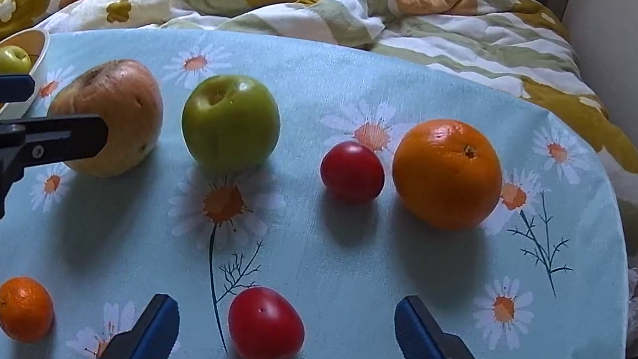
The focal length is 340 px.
If the image is covered over from the bottom upward, is the red tomato at (266, 330) hidden before the orange at (447, 168)?

Yes

Suppose the red tomato at (266, 330) is moved to where the orange at (447, 168) now sits. Which way does it go in the image, left or right?

Right

If the orange at (447, 168) and the green apple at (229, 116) were accidentally swapped, on which side of the green apple would the orange at (447, 168) then be, right or left?

Left

